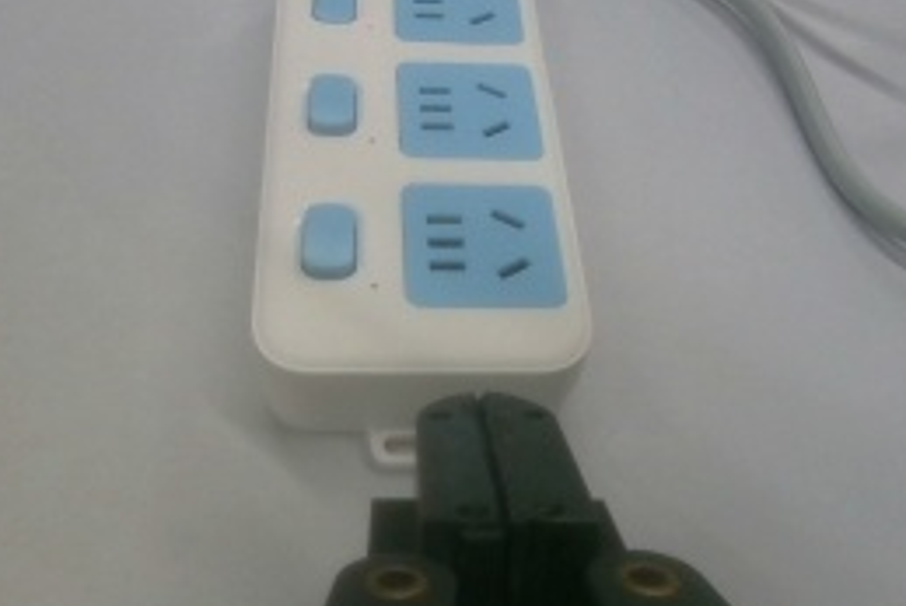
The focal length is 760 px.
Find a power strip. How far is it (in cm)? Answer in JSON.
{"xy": [425, 250], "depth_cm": 16.6}
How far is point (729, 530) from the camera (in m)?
0.172
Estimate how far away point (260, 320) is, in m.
0.156
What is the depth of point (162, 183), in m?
0.208
